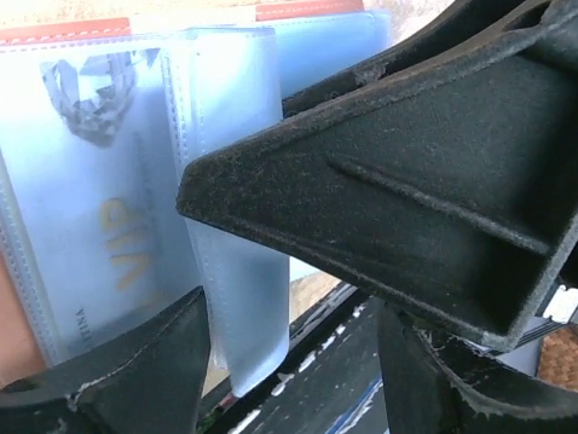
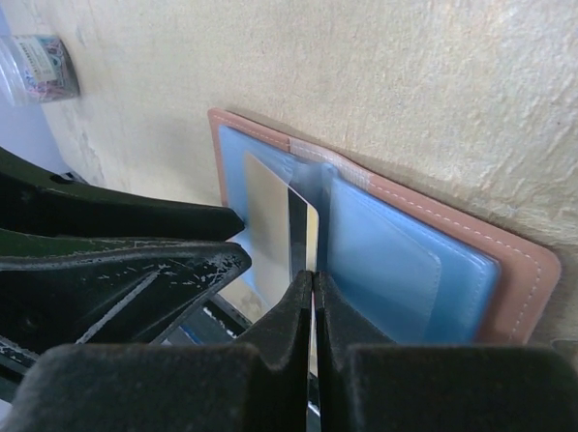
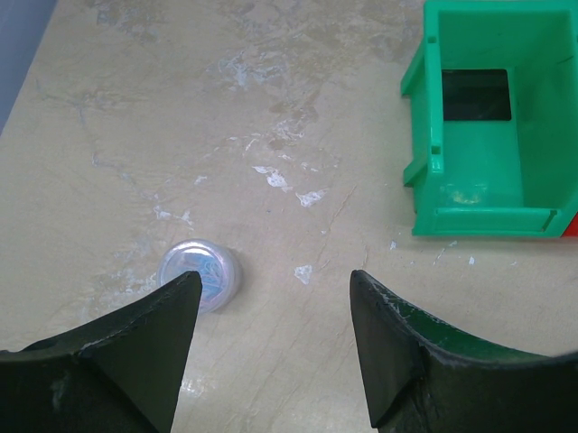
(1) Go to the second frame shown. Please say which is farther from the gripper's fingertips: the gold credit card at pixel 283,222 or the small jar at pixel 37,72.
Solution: The small jar
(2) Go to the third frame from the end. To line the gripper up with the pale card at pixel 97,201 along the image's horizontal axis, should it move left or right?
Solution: Left
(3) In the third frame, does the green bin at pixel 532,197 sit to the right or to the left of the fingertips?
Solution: Right
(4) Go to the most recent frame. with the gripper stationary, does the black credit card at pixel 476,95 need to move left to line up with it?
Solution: Yes
